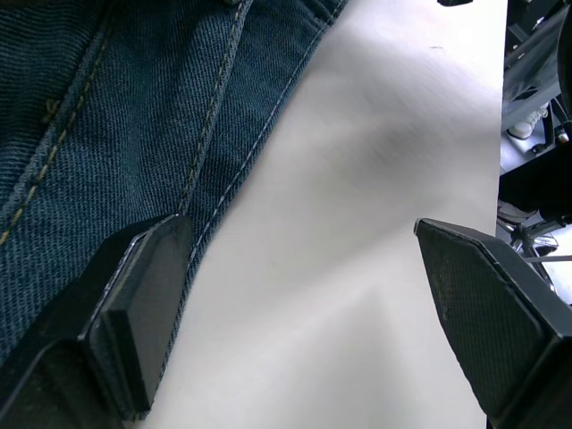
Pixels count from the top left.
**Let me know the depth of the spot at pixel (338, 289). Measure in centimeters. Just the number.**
11.8

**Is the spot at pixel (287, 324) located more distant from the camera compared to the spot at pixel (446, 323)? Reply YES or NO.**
YES.

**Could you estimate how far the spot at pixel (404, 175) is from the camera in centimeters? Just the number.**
16.0

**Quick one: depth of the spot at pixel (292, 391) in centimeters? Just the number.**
9.7

